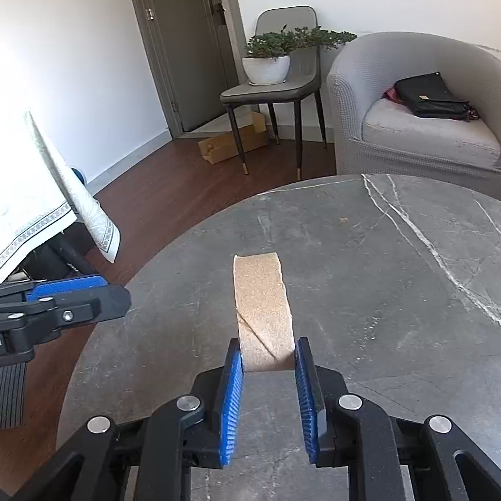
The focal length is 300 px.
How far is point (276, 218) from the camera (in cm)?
28.2
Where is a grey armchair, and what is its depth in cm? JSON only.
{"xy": [378, 134], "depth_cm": 85.3}
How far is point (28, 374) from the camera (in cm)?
79.1
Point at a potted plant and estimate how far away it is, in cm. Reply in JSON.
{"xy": [267, 62], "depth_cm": 108.7}
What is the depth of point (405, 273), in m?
0.210
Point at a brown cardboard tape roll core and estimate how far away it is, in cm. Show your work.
Pixel: (264, 321)
Edge pixels: (236, 316), (289, 310)
Size in the image = √((289 - 236)² + (316 - 310)²) = 53 px
Real size ≈ 2.1 cm
Distance from the camera = focal length · real size / size in the image = 300 · 2.1 / 53 = 11.9 cm
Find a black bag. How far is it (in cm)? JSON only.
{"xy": [427, 95], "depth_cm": 88.3}
